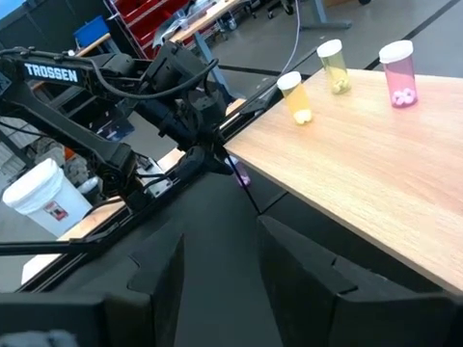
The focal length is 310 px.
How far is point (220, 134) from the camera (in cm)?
56.8
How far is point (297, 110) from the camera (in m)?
0.383
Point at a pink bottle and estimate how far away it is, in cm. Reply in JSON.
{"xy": [396, 52], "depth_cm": 28.7}
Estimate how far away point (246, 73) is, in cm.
314.9
